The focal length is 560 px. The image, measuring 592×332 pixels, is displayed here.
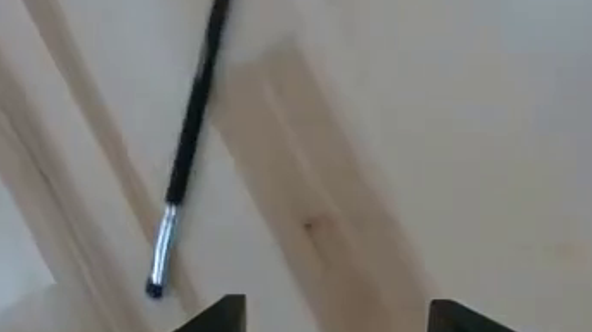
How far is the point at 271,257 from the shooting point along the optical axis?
19.7 centimetres

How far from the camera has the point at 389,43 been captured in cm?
18.4

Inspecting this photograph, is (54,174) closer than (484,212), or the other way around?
(484,212)

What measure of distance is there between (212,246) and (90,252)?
50 mm

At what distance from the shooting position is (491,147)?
18.0cm

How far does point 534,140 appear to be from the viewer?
0.581ft

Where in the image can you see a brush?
(197,98)

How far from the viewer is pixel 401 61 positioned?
0.184 m

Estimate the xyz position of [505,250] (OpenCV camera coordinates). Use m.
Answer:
(0.068, 0.028, 0.181)

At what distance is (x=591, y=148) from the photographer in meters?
0.174

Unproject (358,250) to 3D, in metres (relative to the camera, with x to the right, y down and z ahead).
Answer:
(0.021, 0.029, 0.191)

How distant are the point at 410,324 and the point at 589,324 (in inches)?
2.24

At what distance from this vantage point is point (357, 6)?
0.607ft

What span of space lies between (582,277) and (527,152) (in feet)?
0.145

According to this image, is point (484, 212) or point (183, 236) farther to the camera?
point (183, 236)

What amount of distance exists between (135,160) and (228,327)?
0.427 feet

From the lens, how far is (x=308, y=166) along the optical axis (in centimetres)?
19.2

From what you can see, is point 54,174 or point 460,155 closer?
point 460,155
